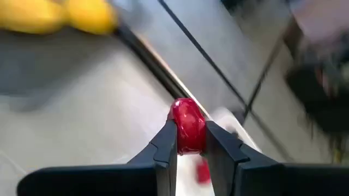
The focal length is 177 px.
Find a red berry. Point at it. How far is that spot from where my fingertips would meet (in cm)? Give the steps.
Where the fingertips would meet: pixel (194, 128), depth ~ 10.9 cm
Red berry: pixel (189, 125), depth ~ 9.9 cm
Ahead = object depth - fingertip depth = 9.9 - 10.9 = -1.0 cm
Right of the fingertips ~ -0.4 cm
Down from the fingertips ~ -0.3 cm
Distance = sqrt(ahead**2 + right**2 + down**2) = sqrt((-1.0)**2 + (-0.4)**2 + (-0.3)**2) = 1.1 cm
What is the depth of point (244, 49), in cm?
233.1
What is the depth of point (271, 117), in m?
2.11
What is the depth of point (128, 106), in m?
0.27
